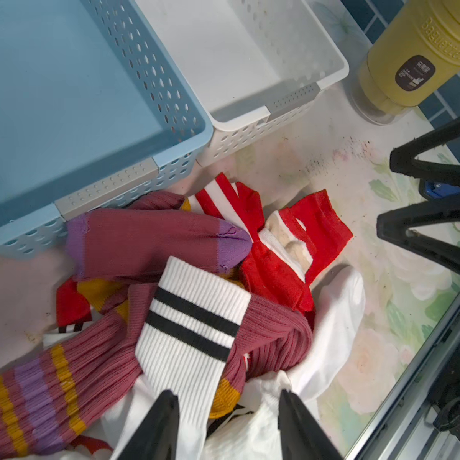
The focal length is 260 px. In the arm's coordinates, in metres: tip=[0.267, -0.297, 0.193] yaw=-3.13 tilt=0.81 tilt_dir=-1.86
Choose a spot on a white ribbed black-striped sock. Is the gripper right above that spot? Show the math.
White ribbed black-striped sock: at (200, 305)
Where the gripper would land: (187, 359)
Offset right in the picture ≈ 0.007 m
Offset up in the picture ≈ 0.036 m
Picture right, in the arm's axes = (cos(yaw), sin(yaw)) = (cos(-3.13), sin(-3.13)) = (-1.000, -0.012)
Picture up, in the arm's axes = (-sin(yaw), cos(yaw)) = (0.012, -1.000)
Move = offset right × picture right + offset up × picture up = 0.007 × (-1.000, -0.012) + 0.036 × (0.012, -1.000) = (-0.007, -0.036) m
New position = tip + move = (0.267, -0.297) + (-0.007, -0.036) = (0.260, -0.333) m
Distance to move = √((-0.007)² + (-0.036)²) = 0.037 m
Lined up (within 0.02 m)? 0.037 ≥ 0.02, so no
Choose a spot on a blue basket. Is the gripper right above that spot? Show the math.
Blue basket: at (39, 115)
Where the gripper would land: (187, 359)
Offset right in the picture ≈ -0.155 m
Offset up in the picture ≈ 0.221 m
Picture right, in the arm's axes = (cos(yaw), sin(yaw)) = (cos(-3.13), sin(-3.13)) = (-1.000, -0.012)
Picture up, in the arm's axes = (-sin(yaw), cos(yaw)) = (0.012, -1.000)
Move = offset right × picture right + offset up × picture up = -0.155 × (-1.000, -0.012) + 0.221 × (0.012, -1.000) = (0.158, -0.219) m
New position = tip + move = (0.267, -0.297) + (0.158, -0.219) = (0.425, -0.516) m
Distance to move = √(0.158² + (-0.219)²) = 0.270 m
Lined up (within 0.02 m)? 0.270 ≥ 0.02, so no
